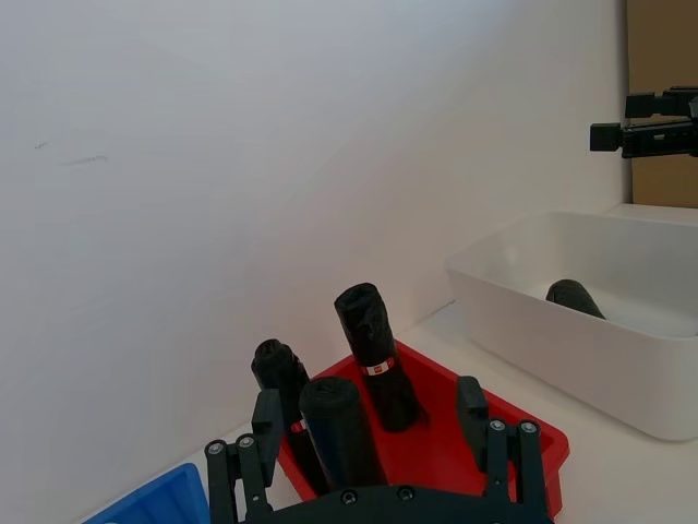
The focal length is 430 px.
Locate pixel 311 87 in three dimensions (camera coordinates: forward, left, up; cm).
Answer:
(50.6, 4.7, 19.9)

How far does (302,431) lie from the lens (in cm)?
37.3

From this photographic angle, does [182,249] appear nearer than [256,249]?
Yes

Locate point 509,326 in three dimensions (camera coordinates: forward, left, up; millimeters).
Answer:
(460, -170, -76)

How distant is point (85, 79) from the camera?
402mm

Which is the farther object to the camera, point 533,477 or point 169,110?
point 169,110

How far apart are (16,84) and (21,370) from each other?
267mm

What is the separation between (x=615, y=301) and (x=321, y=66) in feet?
1.530

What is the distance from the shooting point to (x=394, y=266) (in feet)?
1.999

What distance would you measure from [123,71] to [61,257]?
0.191 m

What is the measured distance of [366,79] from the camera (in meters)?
0.538

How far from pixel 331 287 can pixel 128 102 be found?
0.310m

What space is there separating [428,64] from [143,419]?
0.564 metres

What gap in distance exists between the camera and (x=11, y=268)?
0.397 metres

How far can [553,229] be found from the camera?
0.591m

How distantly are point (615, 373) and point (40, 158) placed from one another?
0.544 m

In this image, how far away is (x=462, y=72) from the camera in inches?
23.90

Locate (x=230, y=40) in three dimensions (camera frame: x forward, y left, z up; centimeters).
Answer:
(45.6, 12.9, 23.0)

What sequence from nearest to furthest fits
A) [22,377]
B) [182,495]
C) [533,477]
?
[533,477]
[182,495]
[22,377]

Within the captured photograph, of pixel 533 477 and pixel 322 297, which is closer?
pixel 533 477

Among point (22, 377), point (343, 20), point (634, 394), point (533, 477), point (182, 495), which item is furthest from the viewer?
point (343, 20)

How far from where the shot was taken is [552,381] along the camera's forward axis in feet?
1.433

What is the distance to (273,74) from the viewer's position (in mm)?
483
